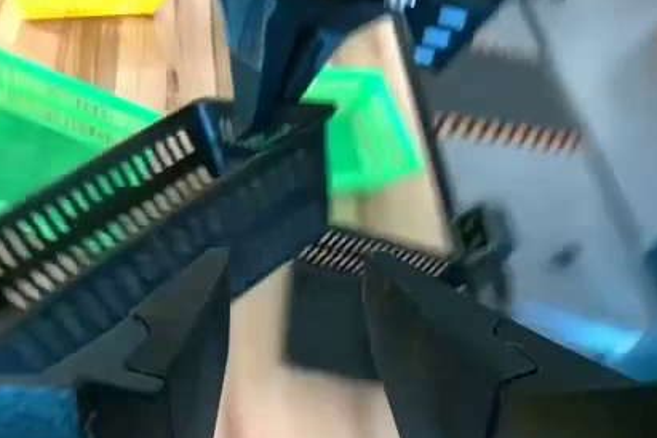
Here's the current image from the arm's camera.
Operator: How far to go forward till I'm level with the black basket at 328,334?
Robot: roughly 9.8 in
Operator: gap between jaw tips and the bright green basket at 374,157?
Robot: roughly 16.2 in
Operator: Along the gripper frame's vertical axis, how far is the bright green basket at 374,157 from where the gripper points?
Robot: 3.6 in down
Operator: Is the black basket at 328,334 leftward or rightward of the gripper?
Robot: right
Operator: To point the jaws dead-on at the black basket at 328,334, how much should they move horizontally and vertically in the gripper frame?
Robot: 1.7 in right and 7.7 in down
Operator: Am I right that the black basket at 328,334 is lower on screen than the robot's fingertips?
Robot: yes
